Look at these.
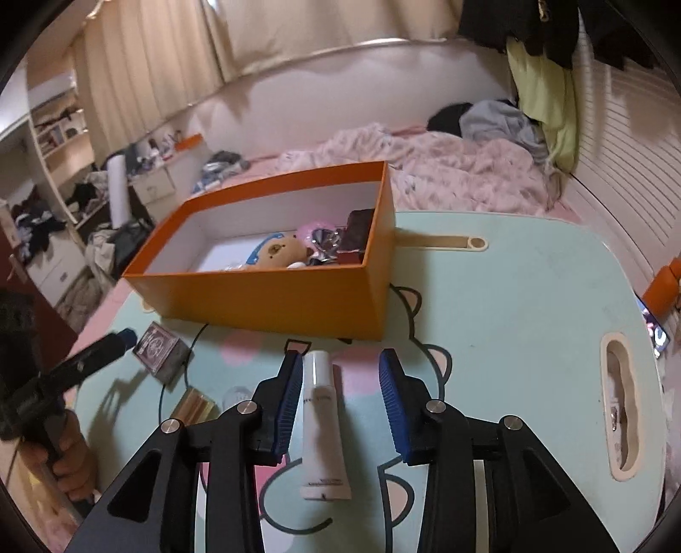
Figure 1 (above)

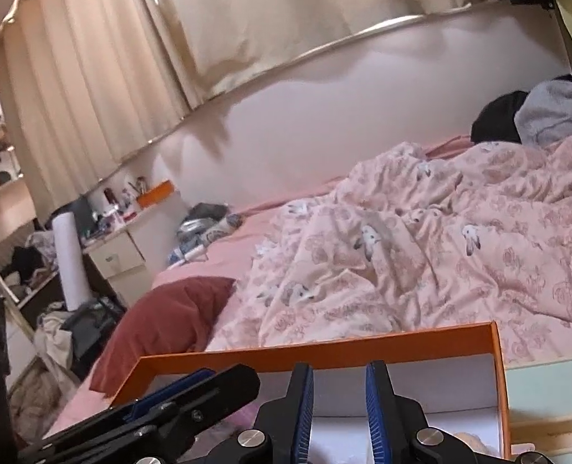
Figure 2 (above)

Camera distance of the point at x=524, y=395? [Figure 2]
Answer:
137 mm.
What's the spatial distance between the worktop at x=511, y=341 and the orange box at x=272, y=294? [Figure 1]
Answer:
153 mm.
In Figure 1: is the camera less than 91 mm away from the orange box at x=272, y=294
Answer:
Nope.
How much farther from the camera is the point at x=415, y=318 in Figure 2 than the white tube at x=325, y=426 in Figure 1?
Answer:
418 mm.
